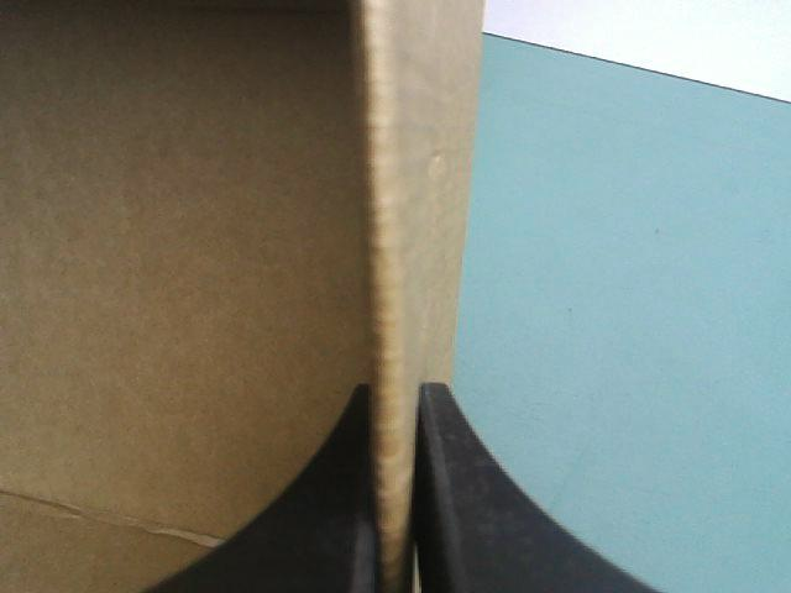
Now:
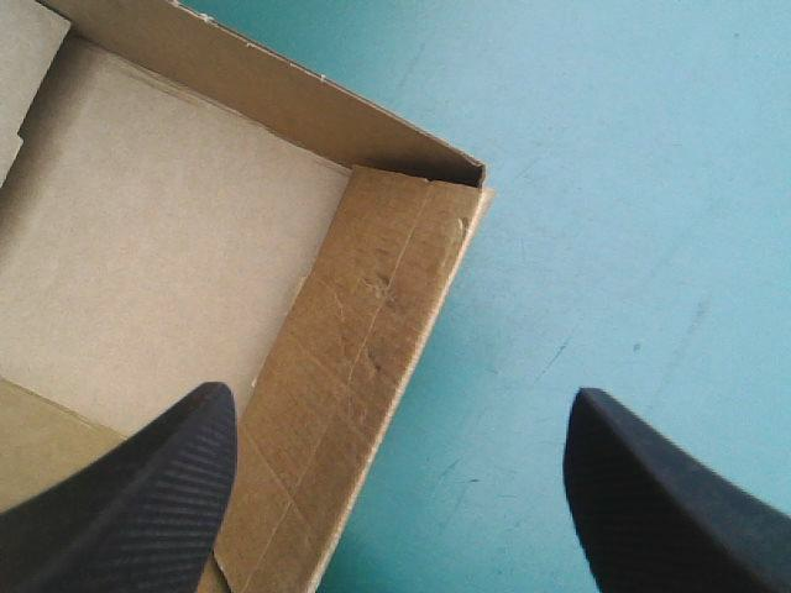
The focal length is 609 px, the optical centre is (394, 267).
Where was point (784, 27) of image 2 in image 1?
[610, 302]
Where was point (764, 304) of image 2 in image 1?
[645, 541]
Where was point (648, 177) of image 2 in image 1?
[524, 434]
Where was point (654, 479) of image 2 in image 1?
on the gripper
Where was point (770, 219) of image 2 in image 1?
[633, 461]
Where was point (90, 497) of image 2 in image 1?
on the gripper
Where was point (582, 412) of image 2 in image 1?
on the gripper
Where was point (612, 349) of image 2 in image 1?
out of view
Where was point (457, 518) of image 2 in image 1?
out of view
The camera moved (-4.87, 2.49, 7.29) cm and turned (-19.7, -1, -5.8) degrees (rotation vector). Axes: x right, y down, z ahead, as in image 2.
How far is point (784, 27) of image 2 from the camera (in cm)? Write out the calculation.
Same point in image 1: (610, 302)
Lens distortion: small
With the camera's turn undone = (610, 302) rotated by (19.7, 1, 5.8) degrees = (636, 111)
Parallax in x = 636 - 784 = -148 px
Pixels from centre = 636 - 394 = 242 px
Depth = (focal length * move right - pixels from centre * move ahead) / parallax = (609 * (-4.87) - 242 * 7.29) / (-148) = (-2965.83 - 1764.18) / (-148) = -4730.01 / (-148) = 32.0 cm
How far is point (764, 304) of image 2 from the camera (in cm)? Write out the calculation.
Same point in image 1: (645, 541)
Lens distortion: small
With the camera's turn undone = (645, 541) rotated by (19.7, 1, 5.8) degrees = (617, 338)
Parallax in x = 617 - 764 = -147 px
Pixels from centre = 617 - 394 = 223 px
Depth = (focal length * move right - pixels from centre * move ahead) / parallax = (609 * (-4.87) - 223 * 7.29) / (-147) = (-2965.83 - 1625.67) / (-147) = -4591.5 / (-147) = 31.2 cm
